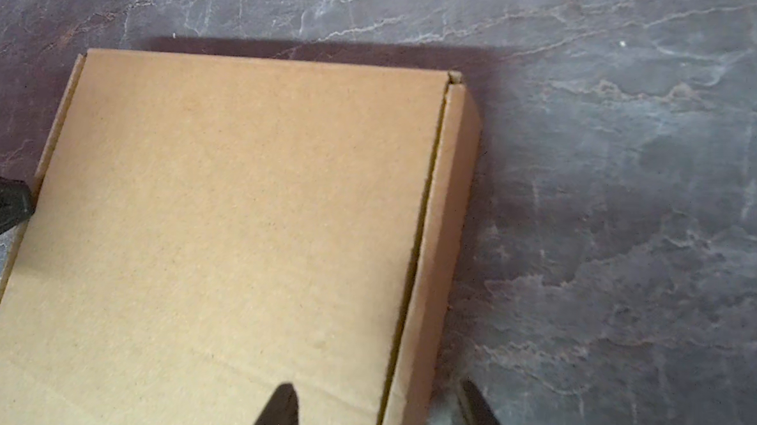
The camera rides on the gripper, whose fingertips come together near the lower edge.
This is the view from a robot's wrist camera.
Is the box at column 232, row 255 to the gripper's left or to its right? Left.
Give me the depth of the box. It's 15.7 cm away.
